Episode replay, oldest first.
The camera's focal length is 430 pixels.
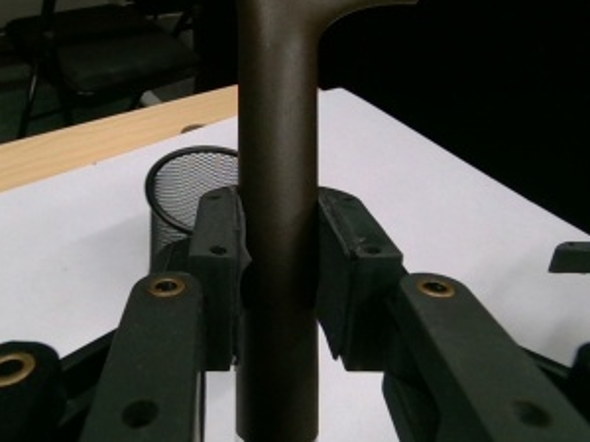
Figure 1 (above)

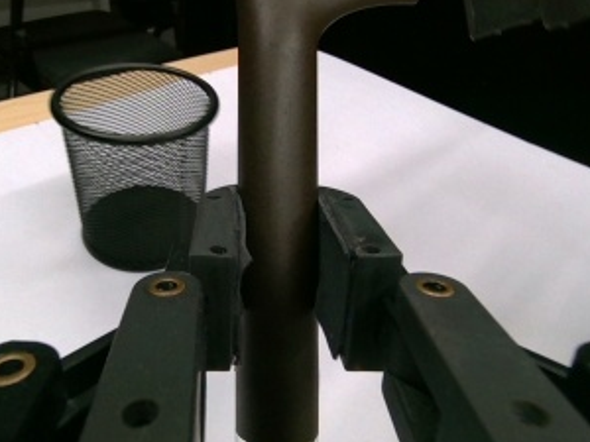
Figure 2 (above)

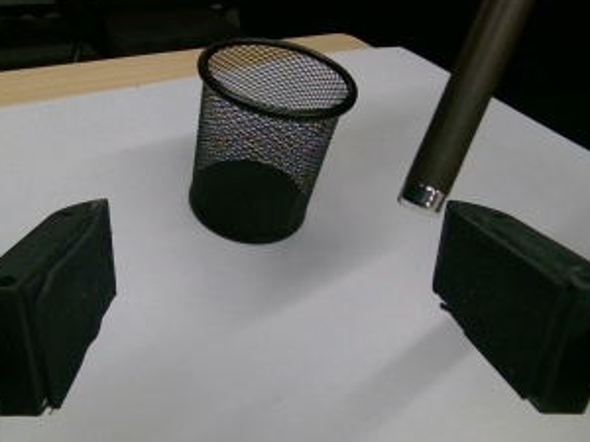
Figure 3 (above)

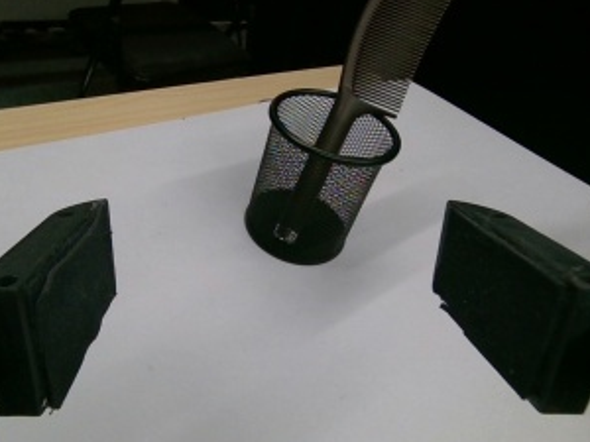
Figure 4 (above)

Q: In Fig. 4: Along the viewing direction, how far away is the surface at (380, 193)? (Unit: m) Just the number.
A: 0.422
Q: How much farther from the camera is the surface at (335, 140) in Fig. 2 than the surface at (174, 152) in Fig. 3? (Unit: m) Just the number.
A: 0.098
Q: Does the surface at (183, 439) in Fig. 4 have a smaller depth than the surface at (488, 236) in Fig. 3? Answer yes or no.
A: no
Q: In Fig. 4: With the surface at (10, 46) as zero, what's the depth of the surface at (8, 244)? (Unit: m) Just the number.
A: -1.450
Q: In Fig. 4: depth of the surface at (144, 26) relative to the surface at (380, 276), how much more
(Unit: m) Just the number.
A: 0.784
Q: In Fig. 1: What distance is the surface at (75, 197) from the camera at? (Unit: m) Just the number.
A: 0.372
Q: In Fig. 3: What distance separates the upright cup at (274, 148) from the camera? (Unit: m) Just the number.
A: 0.228
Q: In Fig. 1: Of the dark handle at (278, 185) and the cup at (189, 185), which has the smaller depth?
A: dark handle
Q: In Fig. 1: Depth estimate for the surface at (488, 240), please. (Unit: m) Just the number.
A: 0.466
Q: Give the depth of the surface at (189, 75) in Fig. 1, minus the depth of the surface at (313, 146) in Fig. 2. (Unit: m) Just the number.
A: 1.054
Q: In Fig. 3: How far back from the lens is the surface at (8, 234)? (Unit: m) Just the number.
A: 0.232
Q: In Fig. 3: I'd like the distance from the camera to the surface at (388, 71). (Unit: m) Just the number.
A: 0.539
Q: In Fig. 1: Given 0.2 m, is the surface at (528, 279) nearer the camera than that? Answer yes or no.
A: no
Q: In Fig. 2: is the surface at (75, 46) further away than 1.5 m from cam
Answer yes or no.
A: no
